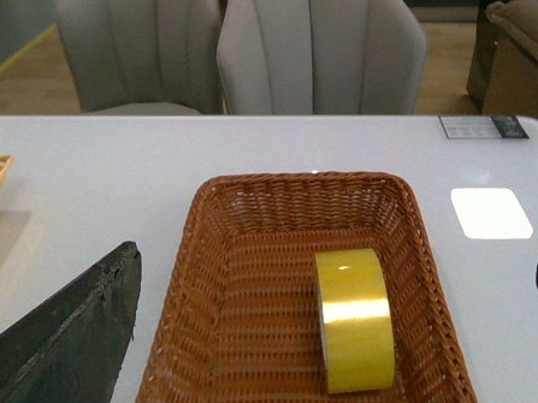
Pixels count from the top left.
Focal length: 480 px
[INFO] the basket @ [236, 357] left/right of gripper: Left.
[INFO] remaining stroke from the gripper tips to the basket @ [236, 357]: 20 cm.
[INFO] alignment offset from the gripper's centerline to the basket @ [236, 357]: 7 cm to the left / 31 cm down.
